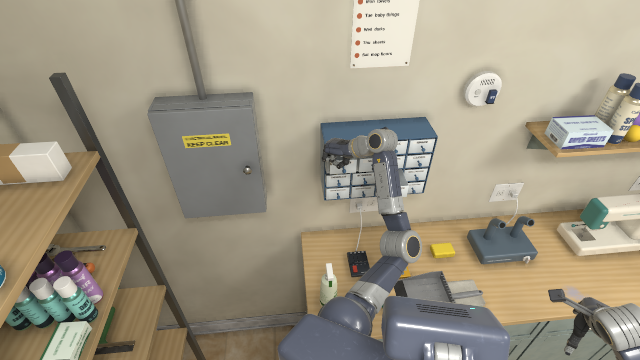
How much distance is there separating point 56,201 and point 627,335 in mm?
1232

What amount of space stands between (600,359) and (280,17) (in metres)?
2.283

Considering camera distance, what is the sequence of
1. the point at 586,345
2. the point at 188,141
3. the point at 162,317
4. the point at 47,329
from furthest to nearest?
the point at 162,317 → the point at 586,345 → the point at 188,141 → the point at 47,329

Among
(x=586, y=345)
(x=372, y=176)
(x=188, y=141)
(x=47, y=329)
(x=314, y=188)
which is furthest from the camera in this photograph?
(x=586, y=345)

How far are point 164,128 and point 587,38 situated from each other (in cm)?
151.2

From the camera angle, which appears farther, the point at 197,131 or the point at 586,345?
the point at 586,345

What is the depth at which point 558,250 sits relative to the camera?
1702 mm

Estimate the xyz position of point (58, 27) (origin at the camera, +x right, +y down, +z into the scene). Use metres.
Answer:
(-0.784, -0.457, 1.079)

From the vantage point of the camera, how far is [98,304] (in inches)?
41.74

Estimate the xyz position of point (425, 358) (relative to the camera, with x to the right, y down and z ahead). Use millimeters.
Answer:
(152, 257, 518)

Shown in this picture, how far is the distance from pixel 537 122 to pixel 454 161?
35.8 centimetres

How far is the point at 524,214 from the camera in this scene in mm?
1879

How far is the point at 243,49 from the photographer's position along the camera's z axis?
3.869ft

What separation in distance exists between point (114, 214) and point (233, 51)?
3.084 ft

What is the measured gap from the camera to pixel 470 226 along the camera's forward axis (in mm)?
1817

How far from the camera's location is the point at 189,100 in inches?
48.47

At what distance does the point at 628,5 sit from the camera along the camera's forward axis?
3.998 ft

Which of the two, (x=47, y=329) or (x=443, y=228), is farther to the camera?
(x=443, y=228)

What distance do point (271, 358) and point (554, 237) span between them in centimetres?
170.3

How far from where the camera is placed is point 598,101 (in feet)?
4.808

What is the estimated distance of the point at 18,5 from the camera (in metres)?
1.031

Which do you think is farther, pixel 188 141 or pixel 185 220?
pixel 185 220

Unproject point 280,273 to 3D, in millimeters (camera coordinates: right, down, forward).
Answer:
(-220, 520, 2002)
